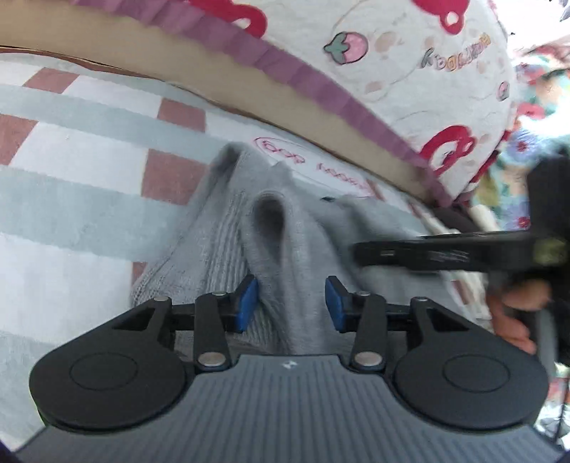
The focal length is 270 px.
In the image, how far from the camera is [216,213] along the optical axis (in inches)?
7.46

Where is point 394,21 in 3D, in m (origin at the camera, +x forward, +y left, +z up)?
(0.337, -0.183, 0.351)

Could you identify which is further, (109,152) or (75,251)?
(109,152)

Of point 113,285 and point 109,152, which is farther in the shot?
point 109,152

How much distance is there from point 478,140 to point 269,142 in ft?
2.144

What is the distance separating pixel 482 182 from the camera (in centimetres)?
76.6

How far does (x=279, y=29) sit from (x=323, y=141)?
0.803 feet

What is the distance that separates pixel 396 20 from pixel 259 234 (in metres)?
0.449

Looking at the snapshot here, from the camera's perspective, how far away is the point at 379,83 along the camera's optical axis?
0.434 m

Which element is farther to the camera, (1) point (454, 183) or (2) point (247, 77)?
(1) point (454, 183)

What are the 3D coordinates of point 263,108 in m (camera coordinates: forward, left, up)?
(0.426, 0.042, 0.198)

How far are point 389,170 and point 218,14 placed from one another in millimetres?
521

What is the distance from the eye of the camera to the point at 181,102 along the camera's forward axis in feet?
1.097

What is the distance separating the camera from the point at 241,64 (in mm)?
352

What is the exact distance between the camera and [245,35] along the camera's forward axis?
12.35 inches

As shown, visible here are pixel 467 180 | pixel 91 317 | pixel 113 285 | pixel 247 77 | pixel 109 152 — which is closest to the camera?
pixel 91 317

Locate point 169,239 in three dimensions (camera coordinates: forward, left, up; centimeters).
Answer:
(20.0, 9.6, -1.2)

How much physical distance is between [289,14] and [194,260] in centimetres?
36.4

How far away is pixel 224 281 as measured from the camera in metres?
0.155

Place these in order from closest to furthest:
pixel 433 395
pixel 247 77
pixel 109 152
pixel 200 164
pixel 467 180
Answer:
1. pixel 433 395
2. pixel 109 152
3. pixel 200 164
4. pixel 247 77
5. pixel 467 180

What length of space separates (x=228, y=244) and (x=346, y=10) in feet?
1.301

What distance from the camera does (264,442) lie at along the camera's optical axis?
0.122 ft

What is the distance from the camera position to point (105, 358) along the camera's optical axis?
5.2 centimetres
